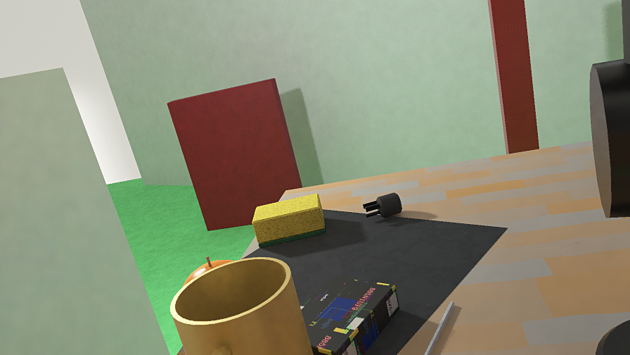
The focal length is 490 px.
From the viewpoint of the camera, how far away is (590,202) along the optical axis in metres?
0.548

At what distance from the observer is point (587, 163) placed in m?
0.658

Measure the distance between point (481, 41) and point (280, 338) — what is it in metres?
2.732

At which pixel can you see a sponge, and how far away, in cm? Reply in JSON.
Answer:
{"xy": [289, 220], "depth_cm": 62.9}

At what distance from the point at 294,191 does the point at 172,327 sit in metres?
1.745

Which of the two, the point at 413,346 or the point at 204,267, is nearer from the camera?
the point at 413,346

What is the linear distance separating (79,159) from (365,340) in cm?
68.3

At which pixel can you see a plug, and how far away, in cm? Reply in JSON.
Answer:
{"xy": [384, 206], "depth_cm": 62.6}

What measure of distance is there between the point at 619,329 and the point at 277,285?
0.729ft

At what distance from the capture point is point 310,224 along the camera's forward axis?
0.631 meters

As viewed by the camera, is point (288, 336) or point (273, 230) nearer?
point (288, 336)

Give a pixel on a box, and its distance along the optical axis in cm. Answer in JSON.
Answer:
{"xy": [348, 315], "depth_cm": 40.1}

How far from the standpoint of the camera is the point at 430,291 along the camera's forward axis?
0.452 meters

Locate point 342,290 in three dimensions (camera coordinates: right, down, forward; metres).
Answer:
(0.024, 0.102, 0.440)

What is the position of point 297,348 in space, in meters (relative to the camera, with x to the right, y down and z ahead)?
(-0.011, 0.108, 0.310)

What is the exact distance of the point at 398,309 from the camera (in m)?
0.434

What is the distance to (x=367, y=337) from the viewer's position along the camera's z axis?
0.393m

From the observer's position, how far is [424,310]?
42.6 centimetres

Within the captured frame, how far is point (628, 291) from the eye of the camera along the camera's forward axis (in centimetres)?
38.8

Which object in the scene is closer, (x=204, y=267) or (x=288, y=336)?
(x=288, y=336)
